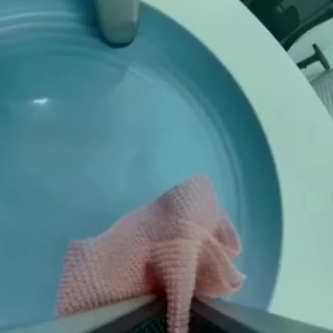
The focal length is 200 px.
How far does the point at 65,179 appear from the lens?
0.343ft

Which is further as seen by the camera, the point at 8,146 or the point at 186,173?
the point at 186,173

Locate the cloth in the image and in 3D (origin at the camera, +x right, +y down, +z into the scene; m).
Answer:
(150, 249), at (-0.009, 0.044, 0.103)

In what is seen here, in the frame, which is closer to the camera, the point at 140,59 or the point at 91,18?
the point at 91,18

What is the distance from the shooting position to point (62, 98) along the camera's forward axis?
0.12 metres

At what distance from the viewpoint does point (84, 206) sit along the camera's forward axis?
0.346 ft

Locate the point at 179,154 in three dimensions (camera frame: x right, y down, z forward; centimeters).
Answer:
(0.9, -0.9, 14.1)

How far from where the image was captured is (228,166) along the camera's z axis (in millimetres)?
145

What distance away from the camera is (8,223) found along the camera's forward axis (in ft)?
0.28

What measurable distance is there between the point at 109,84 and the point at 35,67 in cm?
4.8

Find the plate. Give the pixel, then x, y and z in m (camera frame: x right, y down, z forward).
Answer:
[16,158], at (-0.080, -0.006, 0.095)

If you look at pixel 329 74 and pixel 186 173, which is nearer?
pixel 186 173

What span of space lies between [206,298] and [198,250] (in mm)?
26

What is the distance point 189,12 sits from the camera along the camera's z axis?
0.21m

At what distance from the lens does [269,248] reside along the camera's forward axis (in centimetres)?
11.1

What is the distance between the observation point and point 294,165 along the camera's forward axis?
221mm

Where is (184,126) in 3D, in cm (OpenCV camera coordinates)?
(1.2, -2.9, 14.6)

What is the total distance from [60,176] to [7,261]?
0.168 feet

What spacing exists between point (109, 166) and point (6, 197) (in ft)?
0.19
